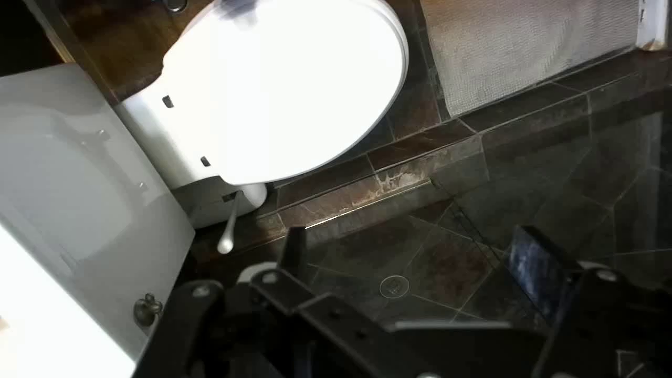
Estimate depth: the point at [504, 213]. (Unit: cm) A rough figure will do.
The camera is 113 cm from the point at [504, 213].
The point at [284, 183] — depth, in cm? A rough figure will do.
125 cm or so.
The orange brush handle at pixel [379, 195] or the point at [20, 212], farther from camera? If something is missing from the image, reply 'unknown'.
unknown
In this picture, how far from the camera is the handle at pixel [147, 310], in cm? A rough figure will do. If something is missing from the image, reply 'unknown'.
I'd estimate 57 cm.
